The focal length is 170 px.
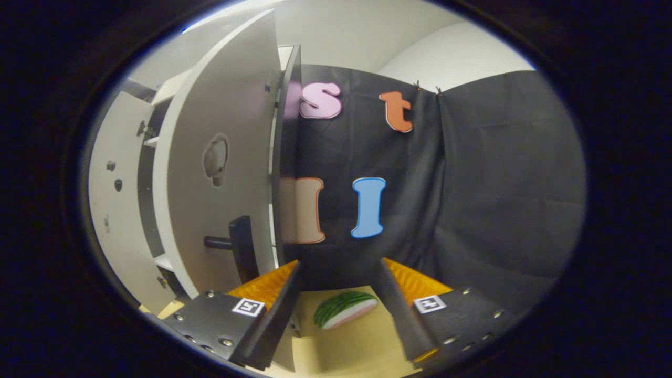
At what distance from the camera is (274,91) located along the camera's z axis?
0.888ft

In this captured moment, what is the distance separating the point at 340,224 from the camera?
0.744m

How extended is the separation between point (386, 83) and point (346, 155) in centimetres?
57.8

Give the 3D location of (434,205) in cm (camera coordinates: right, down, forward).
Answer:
(54.2, 7.5, 81.5)

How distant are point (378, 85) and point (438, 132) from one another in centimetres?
45.4

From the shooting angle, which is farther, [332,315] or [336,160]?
[336,160]

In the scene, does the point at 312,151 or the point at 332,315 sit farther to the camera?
the point at 312,151

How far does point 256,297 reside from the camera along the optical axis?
2.89 inches

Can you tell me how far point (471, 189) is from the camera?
652 mm

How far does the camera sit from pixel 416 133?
77.6 centimetres

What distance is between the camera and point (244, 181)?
0.191 m

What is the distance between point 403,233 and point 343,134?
0.629 m

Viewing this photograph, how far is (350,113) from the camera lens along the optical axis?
2.285 feet

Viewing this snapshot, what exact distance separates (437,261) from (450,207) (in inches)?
14.24

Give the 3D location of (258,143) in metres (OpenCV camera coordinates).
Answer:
(-0.124, -0.088, 0.235)

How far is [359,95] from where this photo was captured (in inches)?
27.58

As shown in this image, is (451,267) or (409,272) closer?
(409,272)

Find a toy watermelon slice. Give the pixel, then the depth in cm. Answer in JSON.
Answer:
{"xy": [344, 310], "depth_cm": 47.8}
